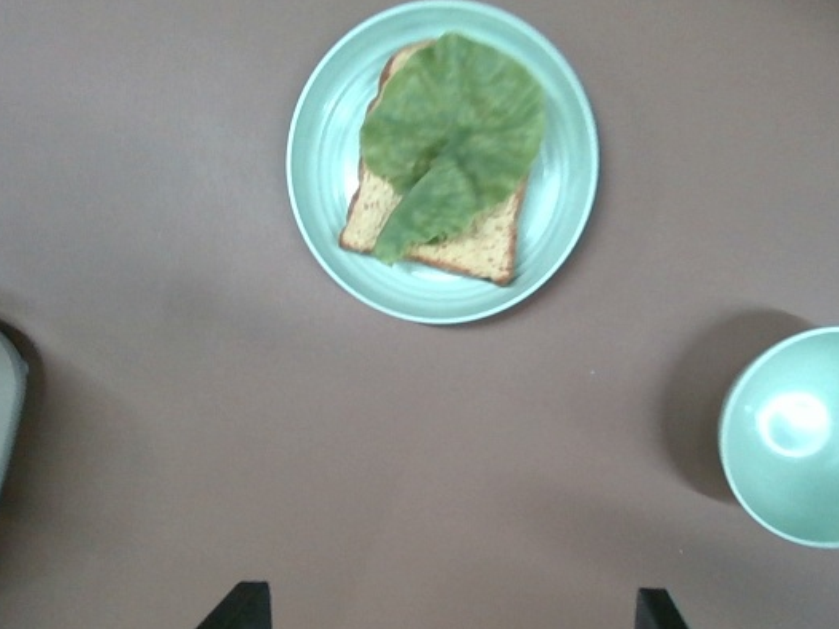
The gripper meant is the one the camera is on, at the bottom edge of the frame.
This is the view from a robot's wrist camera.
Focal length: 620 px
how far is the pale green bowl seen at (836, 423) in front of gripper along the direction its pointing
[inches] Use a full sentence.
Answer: The remaining forward travel before the fingers are even with the pale green bowl seen at (836, 423) is 9.7 in.
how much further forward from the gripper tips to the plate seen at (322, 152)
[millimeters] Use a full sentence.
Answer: The approach-axis offset between the TCP and the plate seen at (322, 152) is 257 mm.
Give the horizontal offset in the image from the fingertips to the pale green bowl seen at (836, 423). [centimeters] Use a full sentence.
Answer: The horizontal offset in the image from the tool tip to the pale green bowl seen at (836, 423) is 23.7 cm right.
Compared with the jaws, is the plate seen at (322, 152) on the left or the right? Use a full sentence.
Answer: For alignment with the plate seen at (322, 152), the direction of travel is left.
